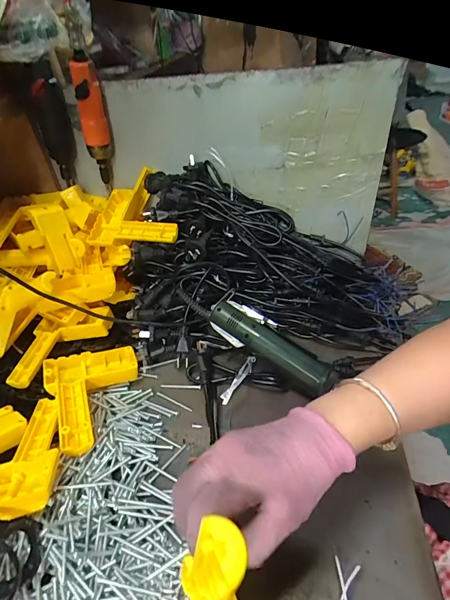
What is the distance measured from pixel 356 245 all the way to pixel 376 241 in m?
1.63

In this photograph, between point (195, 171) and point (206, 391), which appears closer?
point (206, 391)

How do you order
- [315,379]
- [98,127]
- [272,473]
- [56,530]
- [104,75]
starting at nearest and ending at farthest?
[272,473] → [56,530] → [315,379] → [98,127] → [104,75]

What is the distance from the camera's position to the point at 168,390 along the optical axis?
0.49 m

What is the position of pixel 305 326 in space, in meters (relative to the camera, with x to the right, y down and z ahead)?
(0.120, 0.039, 0.530)

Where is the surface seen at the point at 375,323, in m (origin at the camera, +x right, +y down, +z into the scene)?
(0.226, 0.035, 0.532)

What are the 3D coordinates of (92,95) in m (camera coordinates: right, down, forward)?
(-0.205, -0.316, 0.547)

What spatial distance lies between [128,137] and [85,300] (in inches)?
12.80

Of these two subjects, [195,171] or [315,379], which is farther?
[195,171]

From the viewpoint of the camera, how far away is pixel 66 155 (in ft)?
2.09

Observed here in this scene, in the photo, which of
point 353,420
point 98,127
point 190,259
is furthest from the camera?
point 98,127

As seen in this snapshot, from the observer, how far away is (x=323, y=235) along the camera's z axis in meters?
0.68

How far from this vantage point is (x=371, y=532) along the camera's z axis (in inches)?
13.53

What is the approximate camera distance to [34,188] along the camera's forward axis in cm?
68.1

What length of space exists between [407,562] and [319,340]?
0.28 m

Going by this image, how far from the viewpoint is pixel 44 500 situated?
32.8cm

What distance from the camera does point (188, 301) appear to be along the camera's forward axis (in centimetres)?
50.6

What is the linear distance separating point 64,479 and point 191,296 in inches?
10.90

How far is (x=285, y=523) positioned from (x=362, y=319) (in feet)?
1.16

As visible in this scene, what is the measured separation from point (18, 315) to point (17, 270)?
134 mm

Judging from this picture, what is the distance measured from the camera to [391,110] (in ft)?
1.72

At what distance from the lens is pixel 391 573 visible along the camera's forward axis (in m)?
0.32

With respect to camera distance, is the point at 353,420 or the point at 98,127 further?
the point at 98,127
